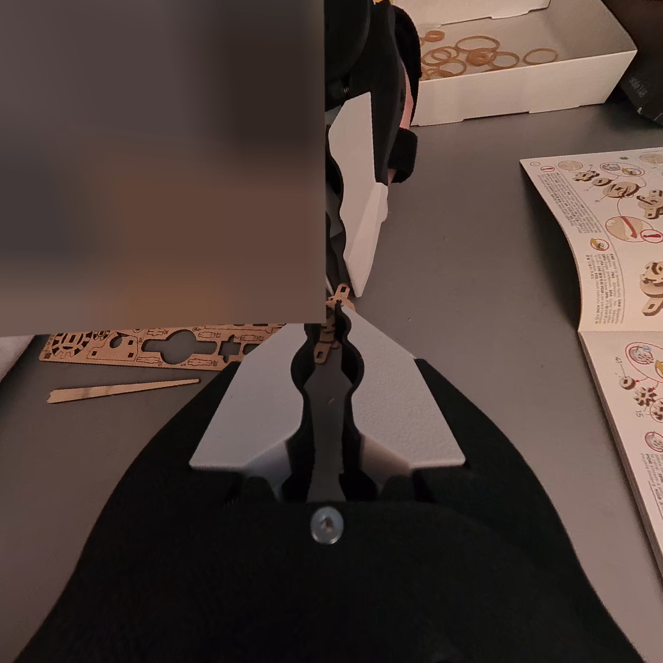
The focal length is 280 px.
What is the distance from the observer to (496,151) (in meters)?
0.225

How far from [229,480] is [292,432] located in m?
0.017

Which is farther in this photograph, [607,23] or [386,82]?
[607,23]

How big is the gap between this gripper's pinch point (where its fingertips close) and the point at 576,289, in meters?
0.150

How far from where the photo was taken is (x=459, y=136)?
0.785 feet

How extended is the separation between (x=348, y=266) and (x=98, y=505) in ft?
0.630

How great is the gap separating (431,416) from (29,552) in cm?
22.1

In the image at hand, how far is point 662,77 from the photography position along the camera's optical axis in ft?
0.620

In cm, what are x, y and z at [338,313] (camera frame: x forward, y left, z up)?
(12.5, -0.3, 0.8)

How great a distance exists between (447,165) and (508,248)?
0.093m

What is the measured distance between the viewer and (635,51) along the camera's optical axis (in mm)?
199

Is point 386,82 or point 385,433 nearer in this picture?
point 385,433

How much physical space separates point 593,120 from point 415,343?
0.246 metres

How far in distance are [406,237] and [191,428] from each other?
18.4 cm

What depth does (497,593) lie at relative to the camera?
0.042 m

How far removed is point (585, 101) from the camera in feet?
0.747

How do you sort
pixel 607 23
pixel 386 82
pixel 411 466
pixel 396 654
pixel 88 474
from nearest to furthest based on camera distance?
1. pixel 396 654
2. pixel 411 466
3. pixel 386 82
4. pixel 88 474
5. pixel 607 23

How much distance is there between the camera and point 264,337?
0.179 metres

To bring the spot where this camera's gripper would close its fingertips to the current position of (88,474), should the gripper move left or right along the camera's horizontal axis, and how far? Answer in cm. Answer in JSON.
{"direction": "left", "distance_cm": 13.8}

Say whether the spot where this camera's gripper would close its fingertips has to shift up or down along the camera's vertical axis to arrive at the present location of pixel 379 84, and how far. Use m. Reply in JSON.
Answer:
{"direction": "up", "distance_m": 0.104}

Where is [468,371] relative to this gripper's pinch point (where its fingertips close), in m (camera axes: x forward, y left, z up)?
(0.003, -0.078, -0.036)

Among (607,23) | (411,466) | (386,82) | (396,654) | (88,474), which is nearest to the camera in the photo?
(396,654)

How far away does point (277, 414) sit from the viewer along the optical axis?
0.076 m

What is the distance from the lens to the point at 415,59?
16.2cm

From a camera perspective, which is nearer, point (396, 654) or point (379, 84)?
point (396, 654)

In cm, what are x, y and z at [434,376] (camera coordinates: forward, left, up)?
(8.9, -3.3, -1.4)

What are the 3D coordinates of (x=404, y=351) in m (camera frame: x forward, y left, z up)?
(0.100, -0.026, -0.007)
